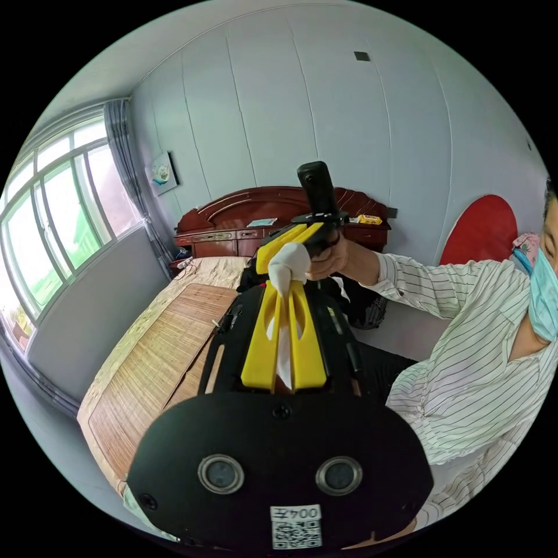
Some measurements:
Q1. Give the depth of the spot at <140, 246> relative to the camera. A rough figure will do. Tell me briefly.
A1. Depth: 6 ft.

Q2. Which has more distance from the camera: the spot at <149, 382> or the spot at <208, 251>? Tell me briefly.
A2. The spot at <208, 251> is further.

Q3. Distance between the spot at <149, 382> and the spot at <265, 145> please
A rough figure will do. Tell me briefly.
A3. It's about 7 ft.

Q4. What is the distance between the camera and the spot at <146, 360>? A rough figure will do. Tell me briefly.
A4. I'd estimate 3 ft.

Q5. From the camera, how far is the spot at <223, 307>? A rough figure will do. Tell me briefly.
A5. Its depth is about 4 ft.

Q6. how far between the spot at <140, 246> and the spot at <208, 251>
A rough figure will do. Tell me briefly.
A6. Approximately 4 ft.

